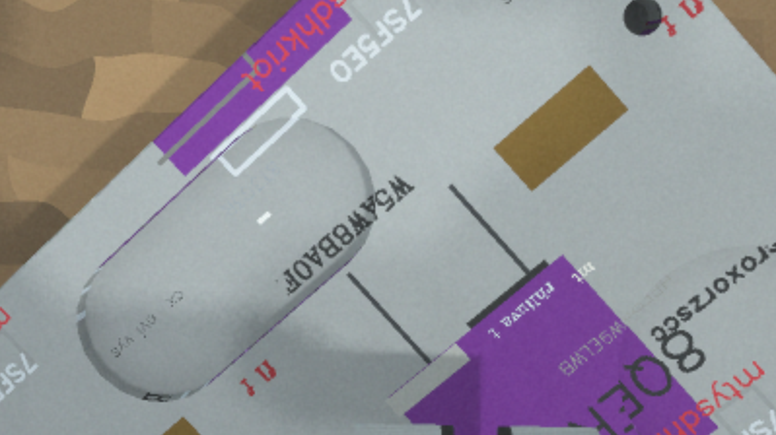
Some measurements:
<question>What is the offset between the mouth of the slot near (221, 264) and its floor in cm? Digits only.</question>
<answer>0.3</answer>
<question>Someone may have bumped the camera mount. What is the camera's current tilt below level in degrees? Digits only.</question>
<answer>76</answer>
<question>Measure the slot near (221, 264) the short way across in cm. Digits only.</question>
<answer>3.1</answer>
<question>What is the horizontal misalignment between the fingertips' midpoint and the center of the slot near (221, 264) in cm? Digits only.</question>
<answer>5.3</answer>
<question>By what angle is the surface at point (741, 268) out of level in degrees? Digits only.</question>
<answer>0</answer>
